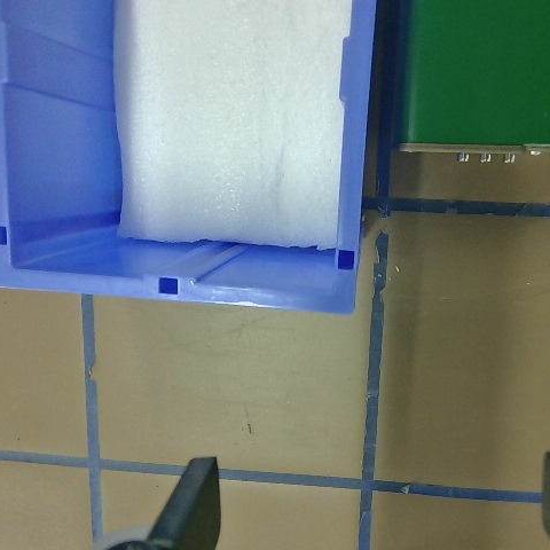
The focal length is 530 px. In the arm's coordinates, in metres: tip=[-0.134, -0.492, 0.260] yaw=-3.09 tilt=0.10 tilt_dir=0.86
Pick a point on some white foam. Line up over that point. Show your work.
White foam: at (229, 105)
Spot straight below the gripper: (375, 291)
Gap right in the image ≈ -0.105 m
Gap up in the image ≈ 0.139 m
Image right, in the arm's axes = (cos(yaw), sin(yaw)) = (cos(-3.09), sin(-3.09)) = (-0.999, -0.052)
Image up, in the arm's axes = (-sin(yaw), cos(yaw)) = (0.052, -0.999)
Move = gap right × image right + gap up × image up = -0.105 × (-0.999, -0.052) + 0.139 × (0.052, -0.999) = (0.112, -0.133) m
New position = tip + move = (-0.134, -0.492) + (0.112, -0.133) = (-0.022, -0.625) m
Distance to move = √(0.112² + (-0.133)²) = 0.174 m
Lined up before the move (within 0.02 m)? 0.174 ≥ 0.02, so no
